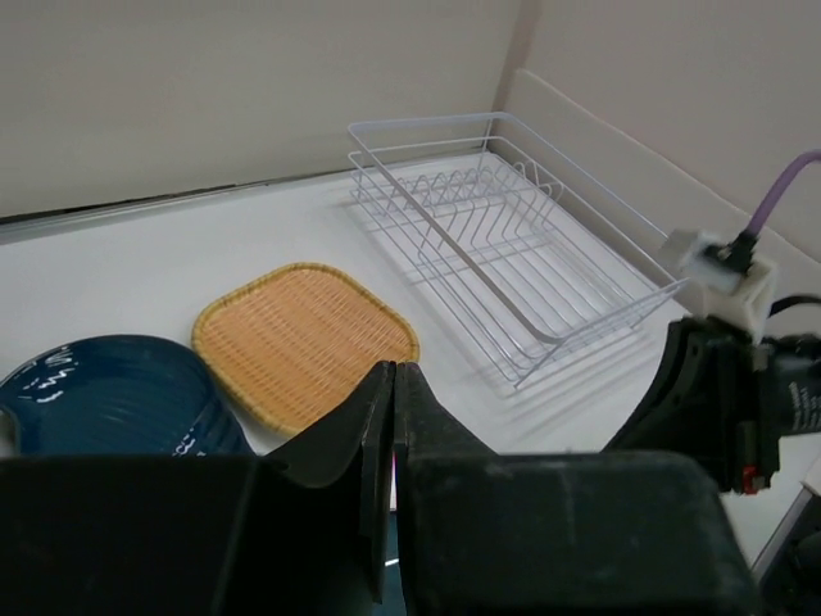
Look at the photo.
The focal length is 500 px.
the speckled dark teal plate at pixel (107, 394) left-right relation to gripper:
left
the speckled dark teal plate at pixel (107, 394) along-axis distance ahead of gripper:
13 centimeters
